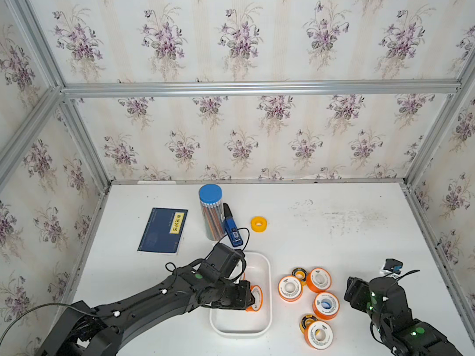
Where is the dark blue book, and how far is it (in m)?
(165, 226), 1.087 m
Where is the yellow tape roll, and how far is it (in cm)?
(259, 224), 110.3 cm
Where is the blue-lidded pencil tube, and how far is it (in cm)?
(211, 195), 93.5 cm
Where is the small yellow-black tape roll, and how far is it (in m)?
(306, 321), 0.874 m
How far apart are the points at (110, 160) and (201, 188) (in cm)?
47.5
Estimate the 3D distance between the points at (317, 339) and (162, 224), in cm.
61.0
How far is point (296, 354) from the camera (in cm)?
84.4
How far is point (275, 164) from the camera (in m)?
1.230
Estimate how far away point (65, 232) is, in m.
1.015
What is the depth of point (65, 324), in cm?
44.9
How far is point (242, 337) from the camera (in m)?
0.857
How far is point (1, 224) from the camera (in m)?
0.759
